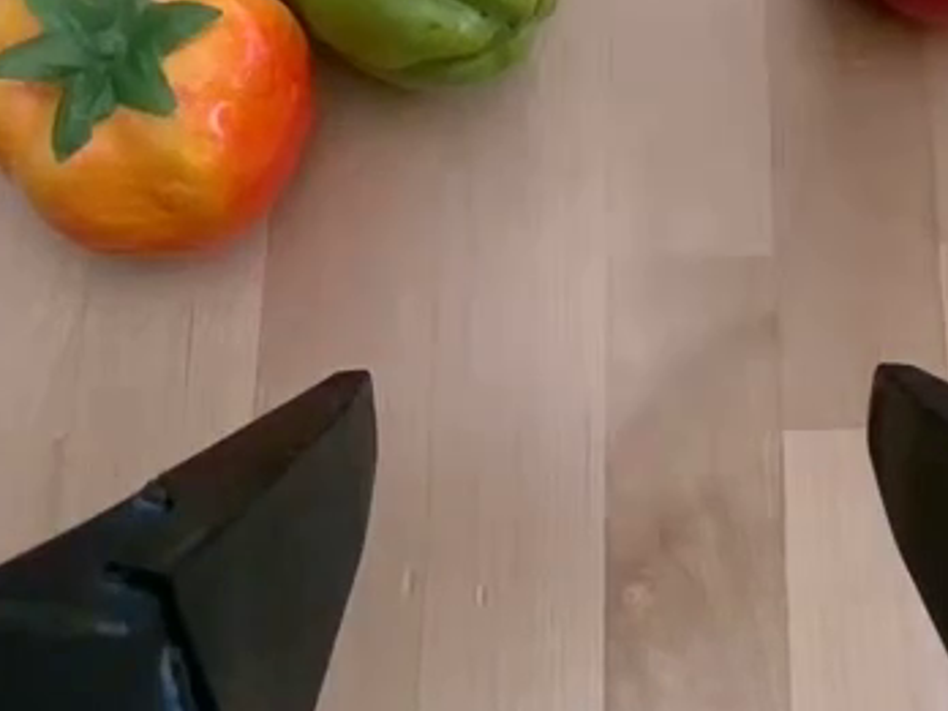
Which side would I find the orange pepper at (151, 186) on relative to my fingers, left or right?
left
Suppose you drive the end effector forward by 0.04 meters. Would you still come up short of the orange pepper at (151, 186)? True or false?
true
